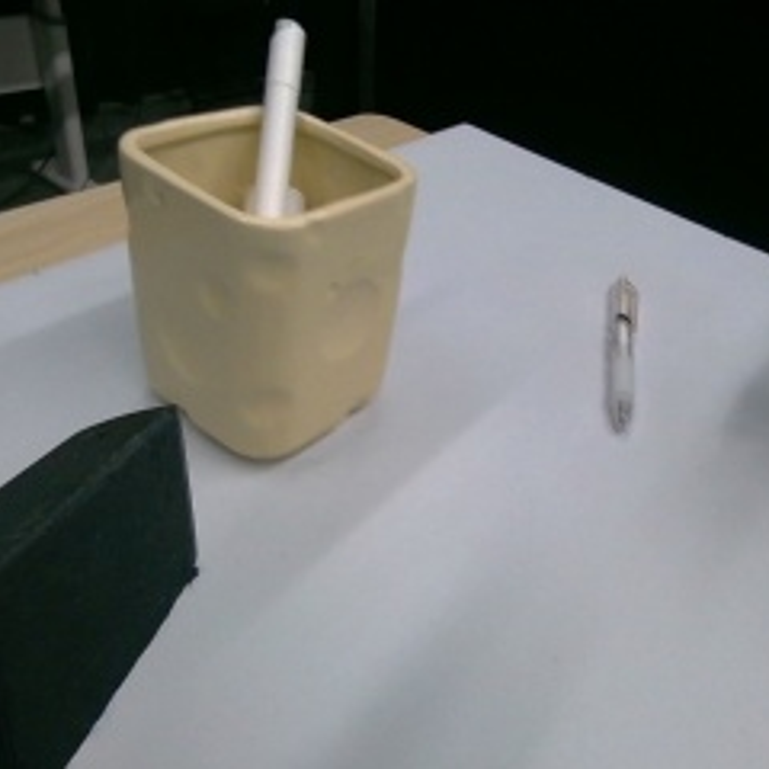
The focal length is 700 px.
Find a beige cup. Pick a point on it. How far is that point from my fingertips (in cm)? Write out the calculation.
Where the fingertips would meet: at (530, 424), depth ≈ 11.2 cm
Beige cup: at (261, 293), depth ≈ 22.2 cm
Ahead = object depth − fingertip depth = 22.2 − 11.2 = 11.0 cm
Right of the fingertips ≈ -7.6 cm
Down from the fingertips ≈ -3.5 cm
Straight-line distance = √(ahead² + right² + down²) = √(11.0² + (-7.6)² + (-3.5)²) = 13.8 cm
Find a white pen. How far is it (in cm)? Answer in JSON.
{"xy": [620, 293], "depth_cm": 42.6}
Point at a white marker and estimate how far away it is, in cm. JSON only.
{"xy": [270, 197], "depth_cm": 26.2}
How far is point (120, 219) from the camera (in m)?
0.436
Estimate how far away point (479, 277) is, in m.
0.427
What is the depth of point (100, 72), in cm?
197.8
